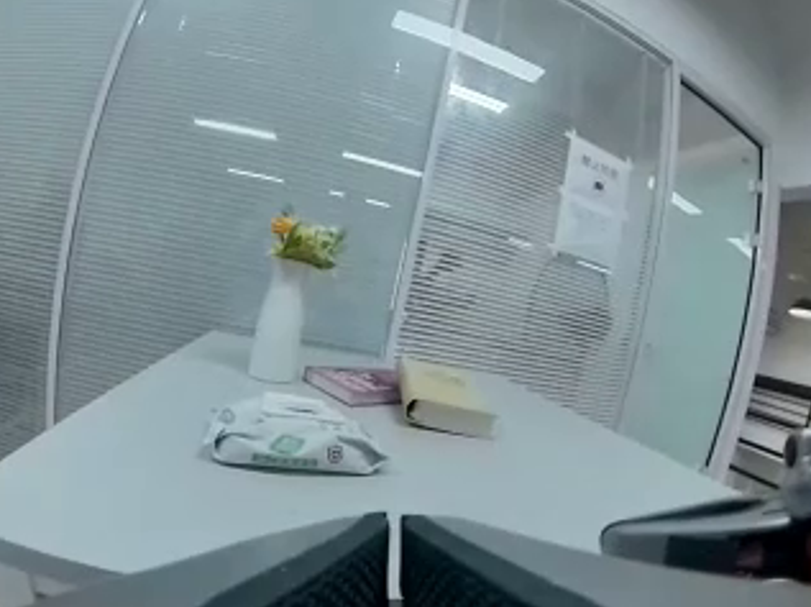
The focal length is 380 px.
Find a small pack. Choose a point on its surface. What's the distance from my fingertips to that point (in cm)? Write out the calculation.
Where the fingertips would meet: pixel (418, 504), depth: about 11.0 cm
Small pack: pixel (298, 431), depth: about 39.8 cm
Ahead = object depth - fingertip depth = 39.8 - 11.0 = 28.8 cm
Right of the fingertips: about -10.8 cm
Down from the fingertips: about 5.9 cm
Total distance = sqrt(ahead^2 + right^2 + down^2) = sqrt(28.8^2 + (-10.8)^2 + 5.9^2) = 31.3 cm
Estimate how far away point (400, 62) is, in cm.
117.9
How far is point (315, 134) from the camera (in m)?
1.15
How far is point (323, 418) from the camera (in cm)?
43.2
